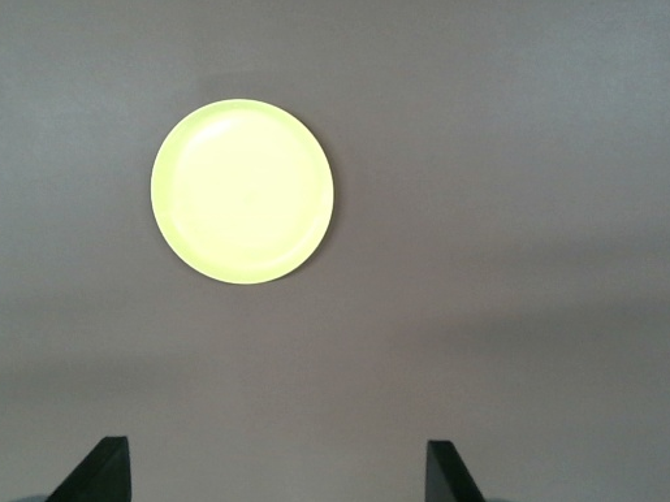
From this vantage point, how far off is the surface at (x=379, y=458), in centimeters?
Roughly 57.9 centimeters.
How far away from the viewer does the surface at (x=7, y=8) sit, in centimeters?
The surface at (x=7, y=8) sits about 49.7 centimeters away.
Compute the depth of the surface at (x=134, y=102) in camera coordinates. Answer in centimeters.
Estimated at 51.1 centimeters.
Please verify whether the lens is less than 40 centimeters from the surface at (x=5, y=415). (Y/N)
N.
